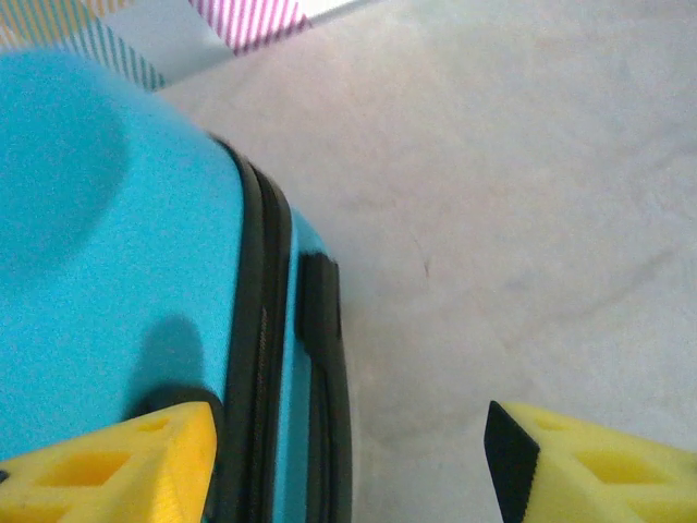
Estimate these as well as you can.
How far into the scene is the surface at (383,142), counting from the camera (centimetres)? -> 31
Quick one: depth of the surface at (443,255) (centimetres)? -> 26
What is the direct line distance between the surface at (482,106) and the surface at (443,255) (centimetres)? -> 11
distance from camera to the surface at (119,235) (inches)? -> 5
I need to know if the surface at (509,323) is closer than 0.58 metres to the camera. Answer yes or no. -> Yes
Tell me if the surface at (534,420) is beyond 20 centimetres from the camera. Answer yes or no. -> No
